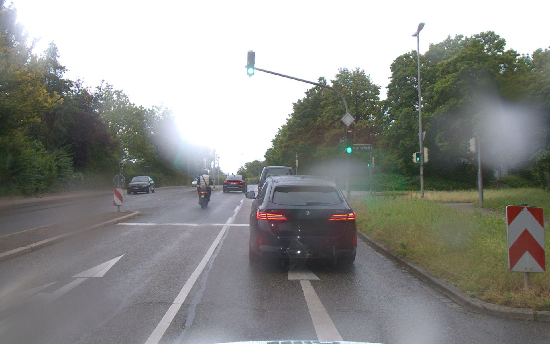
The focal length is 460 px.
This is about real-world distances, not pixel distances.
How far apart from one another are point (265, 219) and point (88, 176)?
35254mm

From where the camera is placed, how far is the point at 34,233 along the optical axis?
11.2 meters

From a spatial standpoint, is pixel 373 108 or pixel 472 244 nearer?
pixel 472 244

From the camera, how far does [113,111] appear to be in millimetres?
71624

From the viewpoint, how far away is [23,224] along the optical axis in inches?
576

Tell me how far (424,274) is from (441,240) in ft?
3.18

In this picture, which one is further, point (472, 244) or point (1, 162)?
point (1, 162)

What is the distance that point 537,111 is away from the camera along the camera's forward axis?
16.7 m

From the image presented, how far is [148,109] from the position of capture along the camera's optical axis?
3045 inches

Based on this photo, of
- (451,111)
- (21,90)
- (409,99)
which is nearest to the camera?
(21,90)

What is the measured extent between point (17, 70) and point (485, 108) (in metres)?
22.6

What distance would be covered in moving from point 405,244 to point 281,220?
8.89 feet

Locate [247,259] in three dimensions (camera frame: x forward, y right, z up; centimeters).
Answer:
(712, -49, -132)

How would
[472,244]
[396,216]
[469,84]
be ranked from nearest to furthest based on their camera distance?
[472,244] < [396,216] < [469,84]

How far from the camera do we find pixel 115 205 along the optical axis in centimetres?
1691

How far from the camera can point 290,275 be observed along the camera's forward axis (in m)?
7.09

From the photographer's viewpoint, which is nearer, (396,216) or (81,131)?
(396,216)

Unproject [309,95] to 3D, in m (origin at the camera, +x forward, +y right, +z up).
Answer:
(67.16, 4.39, 10.18)

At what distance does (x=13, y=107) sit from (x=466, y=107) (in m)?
33.5

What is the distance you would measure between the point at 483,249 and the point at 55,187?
31.7m

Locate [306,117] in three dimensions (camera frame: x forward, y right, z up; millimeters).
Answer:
(65269, 3803, 6873)

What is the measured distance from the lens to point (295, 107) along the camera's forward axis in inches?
2806

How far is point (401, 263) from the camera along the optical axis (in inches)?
327
